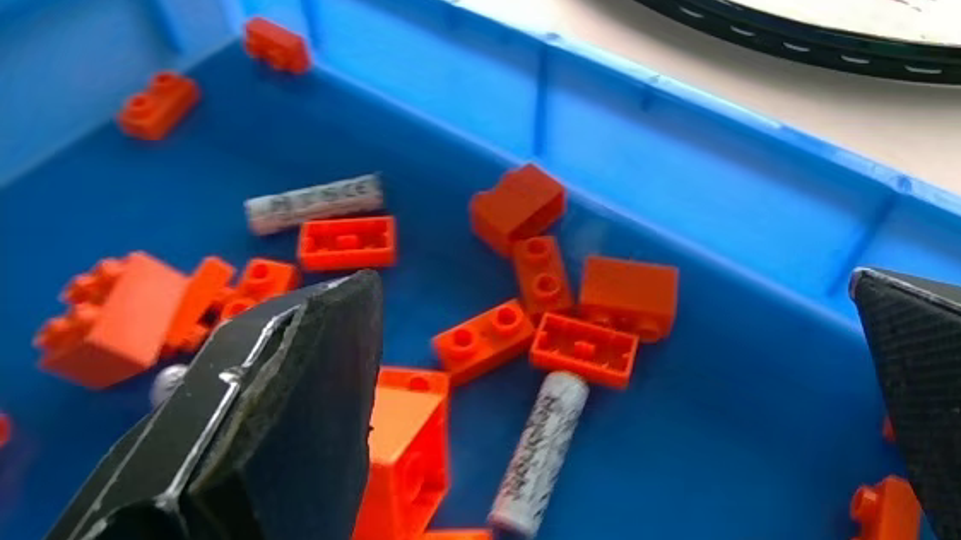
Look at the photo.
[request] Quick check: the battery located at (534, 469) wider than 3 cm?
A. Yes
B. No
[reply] B
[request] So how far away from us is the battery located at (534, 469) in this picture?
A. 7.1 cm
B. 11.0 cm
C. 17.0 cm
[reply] C
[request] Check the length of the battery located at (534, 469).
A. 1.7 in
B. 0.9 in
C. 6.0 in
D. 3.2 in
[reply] A
